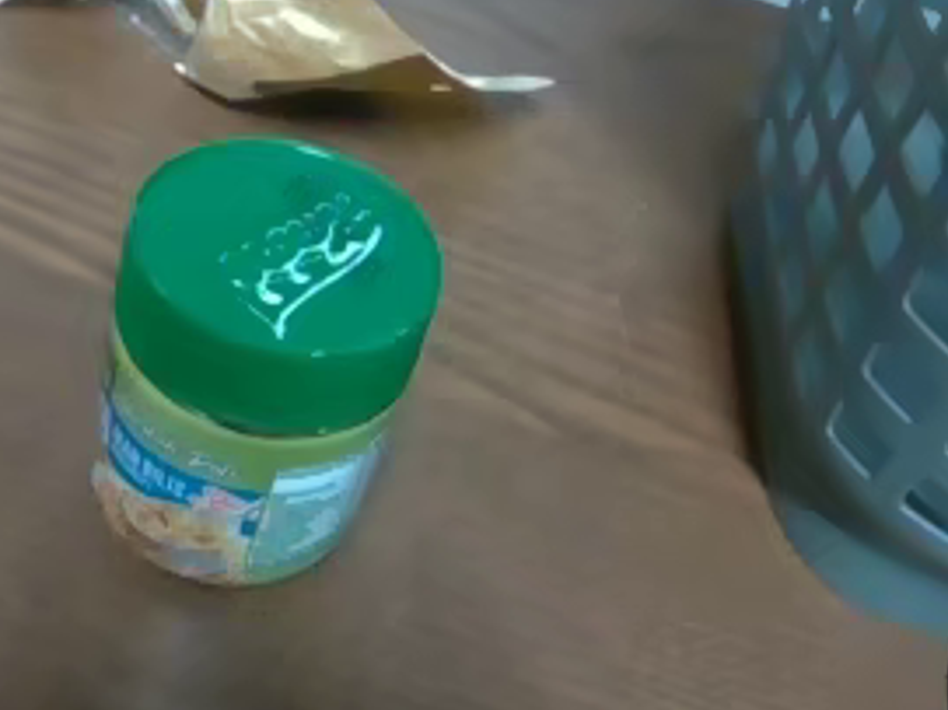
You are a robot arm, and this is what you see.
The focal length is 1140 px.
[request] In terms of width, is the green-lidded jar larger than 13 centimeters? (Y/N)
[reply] N
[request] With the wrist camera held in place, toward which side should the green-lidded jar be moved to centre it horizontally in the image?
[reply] Right
